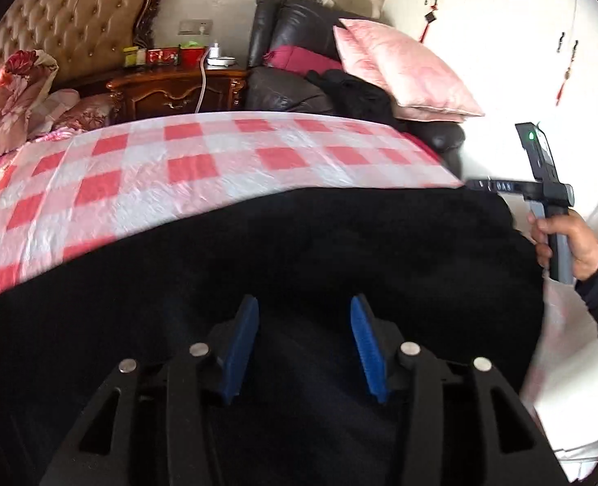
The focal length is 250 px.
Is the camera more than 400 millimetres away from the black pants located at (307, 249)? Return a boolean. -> false
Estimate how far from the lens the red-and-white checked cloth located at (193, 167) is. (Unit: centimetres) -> 25.8 centimetres
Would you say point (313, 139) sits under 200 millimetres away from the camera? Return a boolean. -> false
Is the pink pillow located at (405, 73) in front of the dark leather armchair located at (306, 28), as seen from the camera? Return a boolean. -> true
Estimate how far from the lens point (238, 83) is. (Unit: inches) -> 33.5 inches
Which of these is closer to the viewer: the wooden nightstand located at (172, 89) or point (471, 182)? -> point (471, 182)
